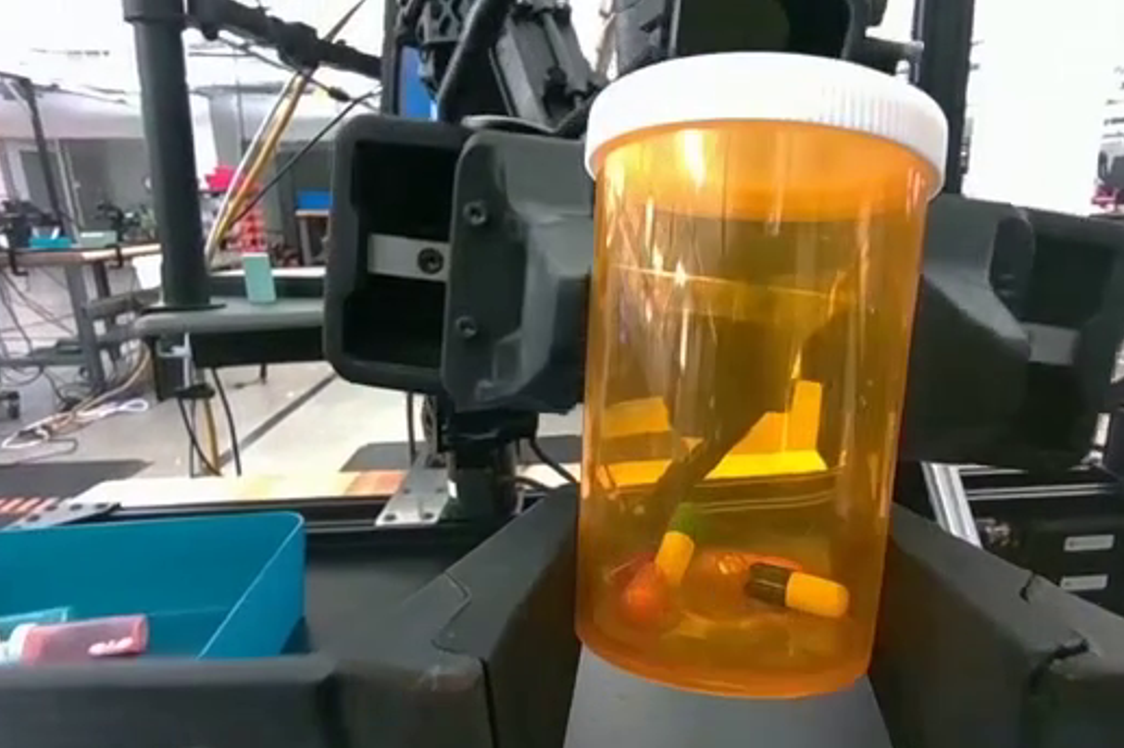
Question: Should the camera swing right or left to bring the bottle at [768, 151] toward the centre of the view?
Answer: right

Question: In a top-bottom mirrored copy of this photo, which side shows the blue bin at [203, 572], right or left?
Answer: left

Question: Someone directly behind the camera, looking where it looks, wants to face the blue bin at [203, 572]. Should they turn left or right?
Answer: left

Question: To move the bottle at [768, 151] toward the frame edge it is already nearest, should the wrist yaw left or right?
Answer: left

